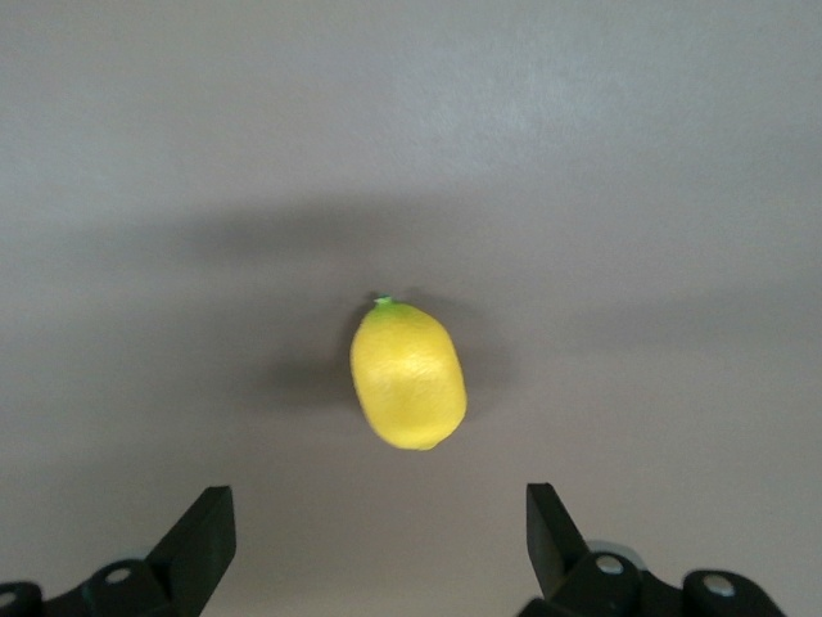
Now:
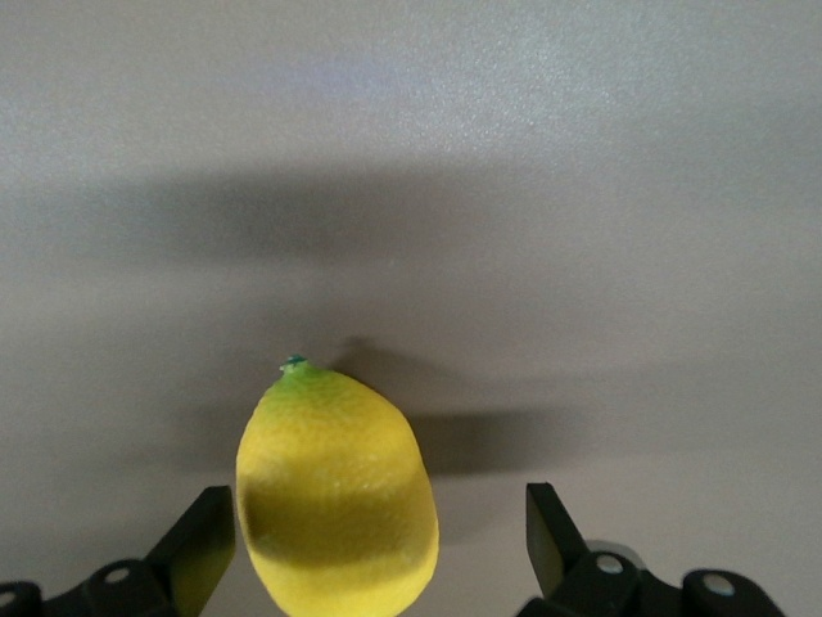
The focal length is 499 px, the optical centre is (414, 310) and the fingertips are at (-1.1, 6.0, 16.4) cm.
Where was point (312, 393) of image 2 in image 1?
[398, 311]
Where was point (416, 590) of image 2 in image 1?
[454, 426]
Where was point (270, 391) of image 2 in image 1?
[370, 313]
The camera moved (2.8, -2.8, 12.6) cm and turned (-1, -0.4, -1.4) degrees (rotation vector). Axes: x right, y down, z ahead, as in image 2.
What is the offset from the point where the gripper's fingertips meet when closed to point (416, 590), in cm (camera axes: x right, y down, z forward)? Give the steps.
Same point in image 1: (454, 426)
Lens distortion: small
Without the rotation = (454, 426) rotated by (1, 0.4, 1.4) degrees = (455, 418)
Parallax in y = 418 - 590 = -172 px
Pixels from centre = 418 - 310 = 108 px
Depth = (focal length * move down - pixels from centre * move ahead) / parallax = (499 * (-2.8) - 108 * 12.6) / (-172) = (-1397.2 - 1360.8) / (-172) = -2758 / (-172) = 16.0 cm
Right of the camera = (x - centre x) * depth / focal length = (416 - 414) * 16.0 / 499 = 0.1 cm
Down from the camera = (y - centre y) * depth / focal length = (590 - 310) * 16.0 / 499 = 9.0 cm
Offset = (right, down, depth) - fingertips = (0.1, 9.0, 16.0) - (-1.1, 6.0, 16.4) = (1.2, 3.0, -0.4) cm
Would the fingertips close on that exact spot? no
